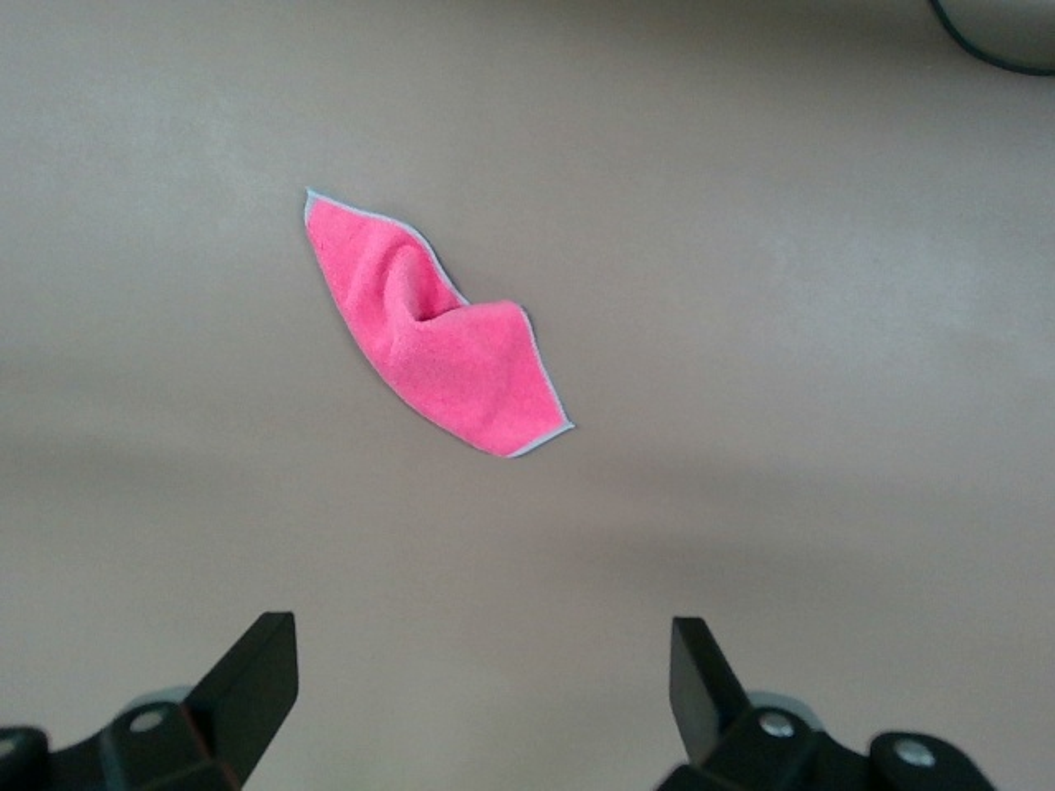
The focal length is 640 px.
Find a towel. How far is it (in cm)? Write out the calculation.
Position in the image: (432, 320)
Edges: (312, 245), (566, 430)
Span in the image = sqrt((566 - 312)**2 + (430 - 245)**2) = 314 px
Physical span ~ 27.0 cm
Distance = focal length * physical span / span in the image = 640 * 27.0 / 314 = 55.0 cm
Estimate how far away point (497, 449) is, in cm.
56.8
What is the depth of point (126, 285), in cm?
53.2
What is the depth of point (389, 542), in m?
0.58
